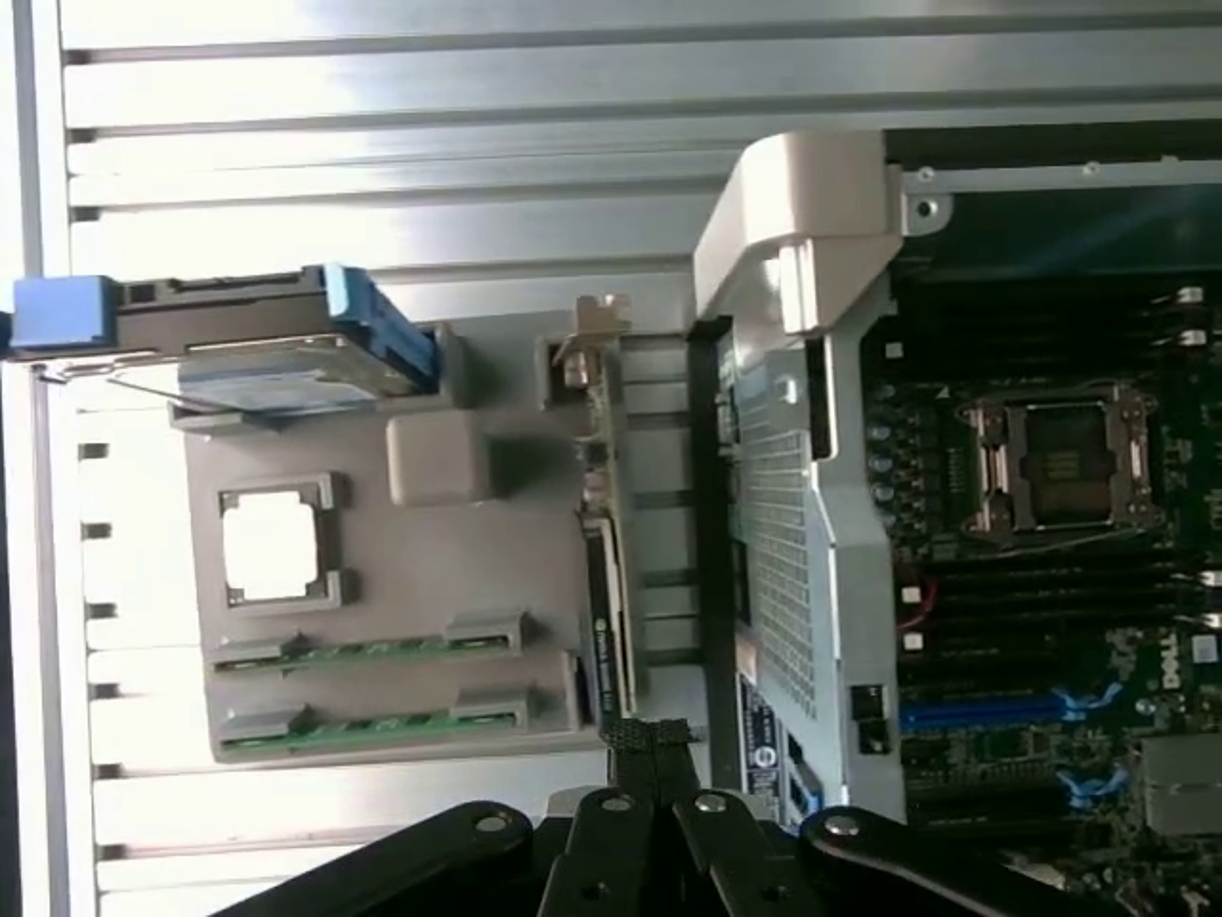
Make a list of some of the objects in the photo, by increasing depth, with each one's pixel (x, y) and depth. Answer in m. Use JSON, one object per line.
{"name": "gray plastic block", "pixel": [434, 459], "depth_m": 0.233}
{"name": "gray plastic block", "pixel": [222, 423], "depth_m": 0.331}
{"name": "gray plastic block", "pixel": [272, 648], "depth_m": 0.342}
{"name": "gray plastic block", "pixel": [281, 723], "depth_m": 0.345}
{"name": "gray plastic block", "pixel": [470, 703], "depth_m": 0.351}
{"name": "gray plastic block", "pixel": [499, 623], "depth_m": 0.352}
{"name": "green RAM module", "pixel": [379, 730], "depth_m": 0.353}
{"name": "green RAM module", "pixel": [296, 654], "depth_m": 0.356}
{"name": "computer motherboard", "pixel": [1045, 457], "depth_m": 0.364}

